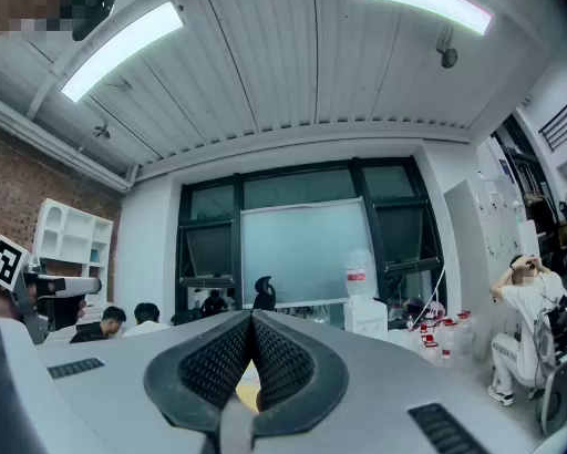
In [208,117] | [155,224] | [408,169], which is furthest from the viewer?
[408,169]

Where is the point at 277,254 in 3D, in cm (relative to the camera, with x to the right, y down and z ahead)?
(-7.1, 33.4, 204.5)

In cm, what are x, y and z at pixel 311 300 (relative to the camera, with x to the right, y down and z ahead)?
(34.4, 85.5, 188.1)

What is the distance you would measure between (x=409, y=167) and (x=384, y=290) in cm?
178.6

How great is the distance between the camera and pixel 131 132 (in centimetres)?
142.3

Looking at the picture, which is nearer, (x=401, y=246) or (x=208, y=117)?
(x=208, y=117)

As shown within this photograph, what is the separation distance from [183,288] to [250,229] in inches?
50.15

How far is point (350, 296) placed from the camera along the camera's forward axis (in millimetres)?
1380

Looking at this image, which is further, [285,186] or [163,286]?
[285,186]

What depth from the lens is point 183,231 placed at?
2.120 metres

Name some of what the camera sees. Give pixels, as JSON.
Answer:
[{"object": "table", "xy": [246, 392]}]

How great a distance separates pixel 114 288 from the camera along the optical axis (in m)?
1.693

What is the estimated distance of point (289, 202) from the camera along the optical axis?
7.478 ft

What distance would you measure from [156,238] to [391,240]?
3070mm

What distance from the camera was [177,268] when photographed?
1.977 meters

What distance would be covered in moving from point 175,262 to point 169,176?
126.6 cm

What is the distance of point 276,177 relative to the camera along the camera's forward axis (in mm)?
2383

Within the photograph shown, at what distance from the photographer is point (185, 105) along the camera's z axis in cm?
136.5
